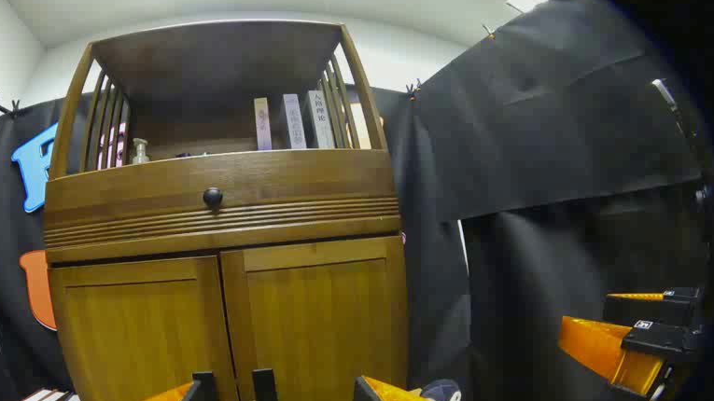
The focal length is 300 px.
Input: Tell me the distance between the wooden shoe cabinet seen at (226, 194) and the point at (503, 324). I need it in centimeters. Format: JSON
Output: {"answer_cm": 94.3}
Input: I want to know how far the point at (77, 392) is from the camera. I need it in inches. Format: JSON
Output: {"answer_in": 7.8}
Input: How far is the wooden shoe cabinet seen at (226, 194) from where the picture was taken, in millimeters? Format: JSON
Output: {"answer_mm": 376}
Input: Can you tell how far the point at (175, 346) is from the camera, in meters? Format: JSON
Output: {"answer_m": 0.294}
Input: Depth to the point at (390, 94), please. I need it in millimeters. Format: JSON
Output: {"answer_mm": 1250}
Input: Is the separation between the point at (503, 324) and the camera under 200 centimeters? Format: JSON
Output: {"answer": true}
